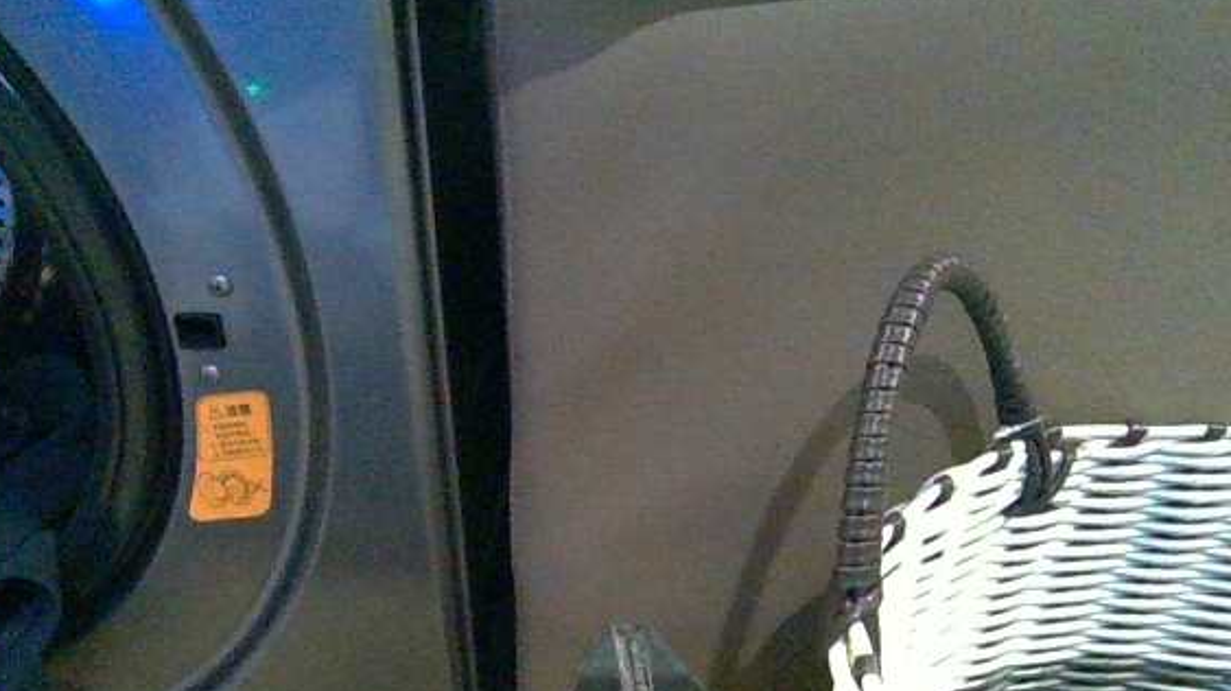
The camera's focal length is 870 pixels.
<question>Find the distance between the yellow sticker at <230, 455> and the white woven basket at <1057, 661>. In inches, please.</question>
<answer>15.1 in</answer>
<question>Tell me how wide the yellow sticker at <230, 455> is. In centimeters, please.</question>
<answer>3.4 cm</answer>
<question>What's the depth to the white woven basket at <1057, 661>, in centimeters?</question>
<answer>39.9 cm</answer>
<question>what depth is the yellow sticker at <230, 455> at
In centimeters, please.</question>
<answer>36.9 cm</answer>
